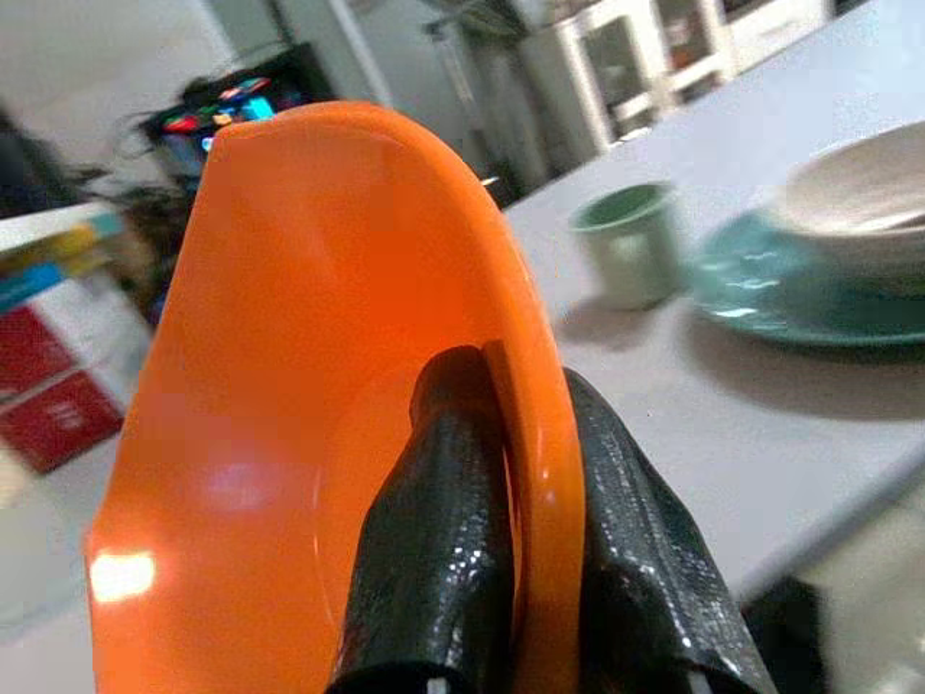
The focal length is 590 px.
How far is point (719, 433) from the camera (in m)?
0.302
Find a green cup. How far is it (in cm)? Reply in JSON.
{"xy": [627, 239], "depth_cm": 43.2}
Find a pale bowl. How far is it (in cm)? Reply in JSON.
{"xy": [860, 182], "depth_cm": 36.7}
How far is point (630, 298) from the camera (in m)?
0.446
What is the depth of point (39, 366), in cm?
81.9
